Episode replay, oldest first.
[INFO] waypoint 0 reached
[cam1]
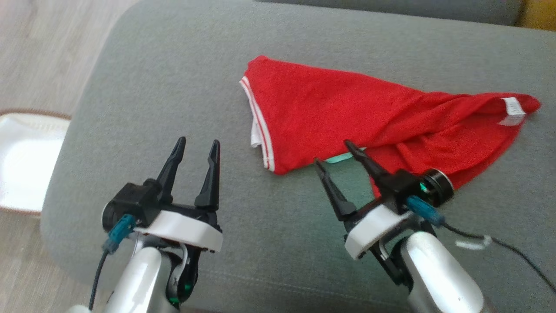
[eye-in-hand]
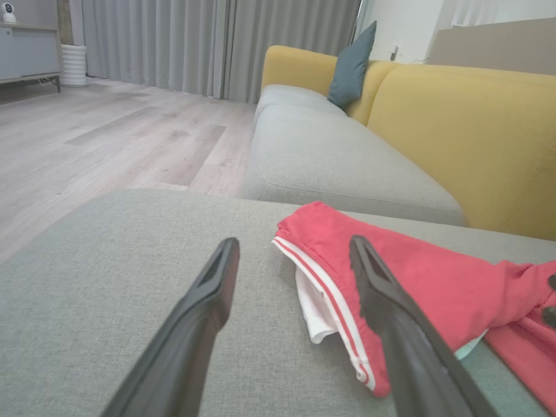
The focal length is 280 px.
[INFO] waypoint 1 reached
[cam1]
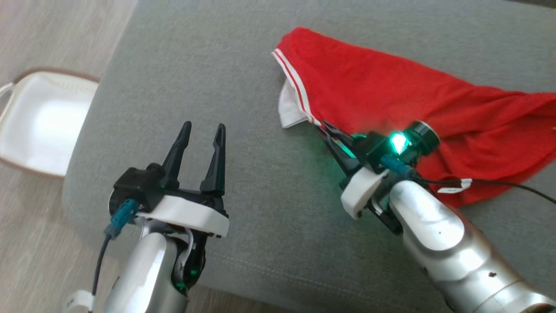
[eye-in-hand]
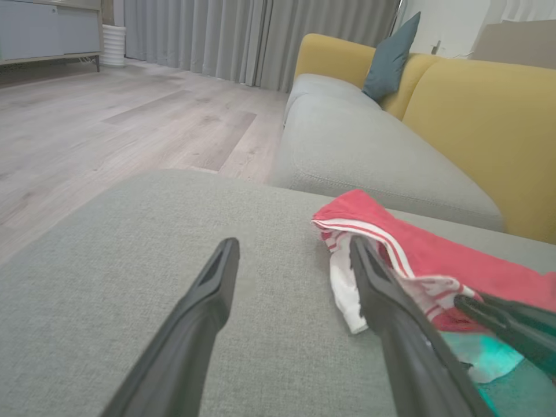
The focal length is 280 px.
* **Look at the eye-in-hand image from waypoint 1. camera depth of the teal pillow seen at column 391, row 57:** 1680 mm
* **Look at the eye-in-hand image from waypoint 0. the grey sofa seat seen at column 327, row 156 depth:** 770 mm
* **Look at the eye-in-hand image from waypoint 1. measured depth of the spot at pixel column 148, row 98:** 2131 mm
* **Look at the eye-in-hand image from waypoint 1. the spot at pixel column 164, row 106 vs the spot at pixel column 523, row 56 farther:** the spot at pixel column 164, row 106
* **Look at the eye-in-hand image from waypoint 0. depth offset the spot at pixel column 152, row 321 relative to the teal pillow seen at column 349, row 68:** -1545 mm
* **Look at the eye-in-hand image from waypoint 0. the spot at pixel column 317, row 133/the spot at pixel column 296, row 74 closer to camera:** the spot at pixel column 317, row 133
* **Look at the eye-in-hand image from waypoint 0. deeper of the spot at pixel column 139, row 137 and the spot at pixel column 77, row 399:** the spot at pixel column 139, row 137
